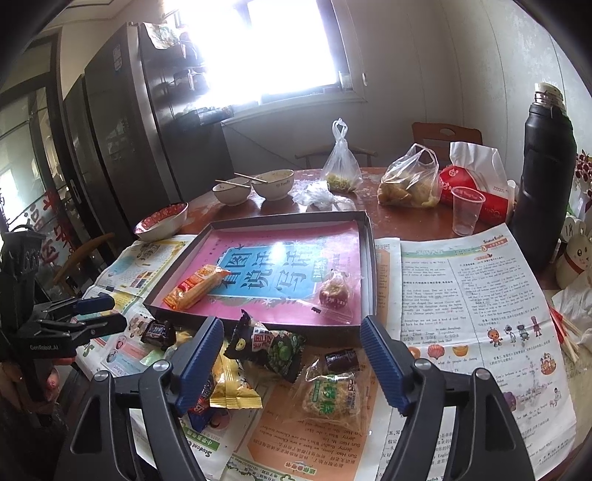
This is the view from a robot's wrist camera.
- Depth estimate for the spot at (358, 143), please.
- Approx. 1185 millimeters
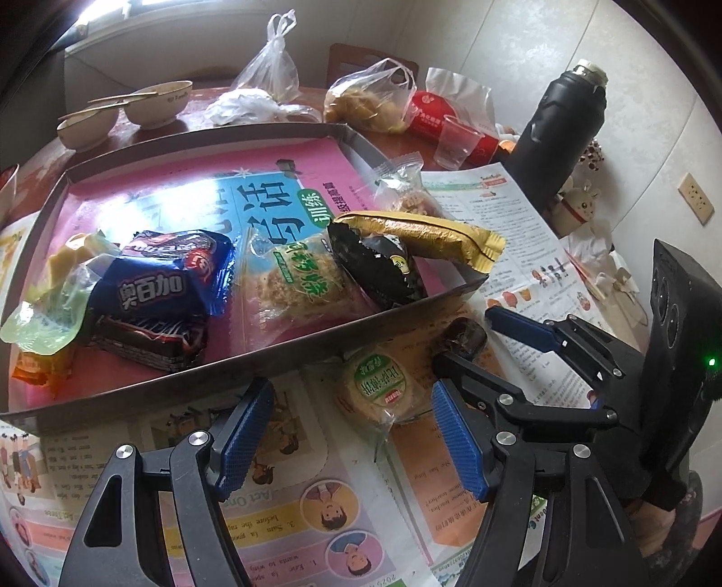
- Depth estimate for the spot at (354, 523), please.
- Approx. 102 millimeters
